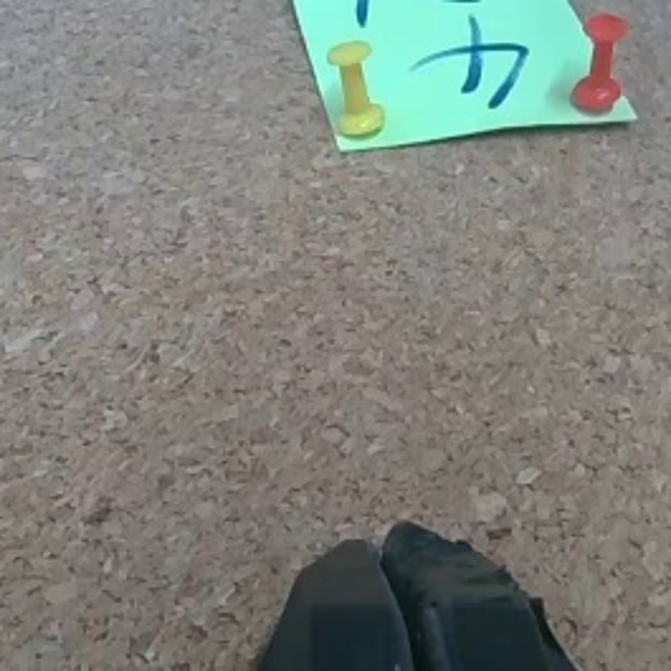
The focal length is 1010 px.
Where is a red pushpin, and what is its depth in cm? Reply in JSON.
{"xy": [603, 64], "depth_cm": 16.0}
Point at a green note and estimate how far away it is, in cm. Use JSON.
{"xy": [451, 31], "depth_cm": 17.9}
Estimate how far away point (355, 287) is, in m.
0.135
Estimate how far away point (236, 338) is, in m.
0.127
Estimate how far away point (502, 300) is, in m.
0.135
